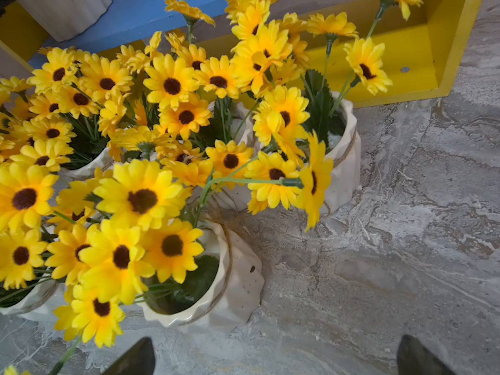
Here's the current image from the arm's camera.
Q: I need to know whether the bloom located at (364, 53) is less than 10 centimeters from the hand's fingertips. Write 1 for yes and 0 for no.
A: 0
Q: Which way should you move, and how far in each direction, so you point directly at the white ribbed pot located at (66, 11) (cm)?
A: left: 25.3 centimeters / up: 15.3 centimeters
